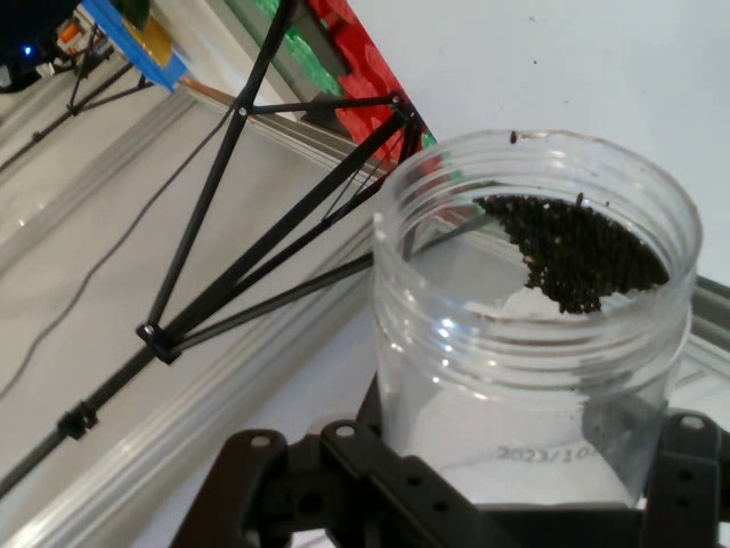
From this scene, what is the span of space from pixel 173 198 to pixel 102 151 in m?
0.719

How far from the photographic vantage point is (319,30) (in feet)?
3.008

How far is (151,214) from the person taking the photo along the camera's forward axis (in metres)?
1.960

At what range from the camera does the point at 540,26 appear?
0.449 m

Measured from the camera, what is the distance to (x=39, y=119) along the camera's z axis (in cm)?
341.9

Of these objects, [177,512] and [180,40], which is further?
[180,40]

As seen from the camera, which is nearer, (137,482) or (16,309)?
(137,482)

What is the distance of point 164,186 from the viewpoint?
2050 mm

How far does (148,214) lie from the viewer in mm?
1971

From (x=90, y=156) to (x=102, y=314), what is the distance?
1106 millimetres

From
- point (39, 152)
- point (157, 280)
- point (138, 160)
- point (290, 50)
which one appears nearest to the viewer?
point (290, 50)

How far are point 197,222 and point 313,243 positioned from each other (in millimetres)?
368

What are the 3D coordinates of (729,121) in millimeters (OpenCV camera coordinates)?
(198, -83, 378)

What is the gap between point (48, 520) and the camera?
3.286 feet

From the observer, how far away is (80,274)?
1940mm

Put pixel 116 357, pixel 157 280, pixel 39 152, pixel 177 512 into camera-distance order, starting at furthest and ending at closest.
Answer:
pixel 39 152 → pixel 157 280 → pixel 116 357 → pixel 177 512

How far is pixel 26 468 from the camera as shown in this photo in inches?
32.62

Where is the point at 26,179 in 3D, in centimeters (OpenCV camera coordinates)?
(-139.3, -39.1, 287.4)

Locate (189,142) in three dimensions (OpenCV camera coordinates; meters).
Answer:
(-0.556, -0.422, 2.207)

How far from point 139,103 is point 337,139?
61.70 inches

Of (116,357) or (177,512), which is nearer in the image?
(177,512)

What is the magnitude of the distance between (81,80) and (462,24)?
285.4cm

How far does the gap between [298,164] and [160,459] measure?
2.619 ft
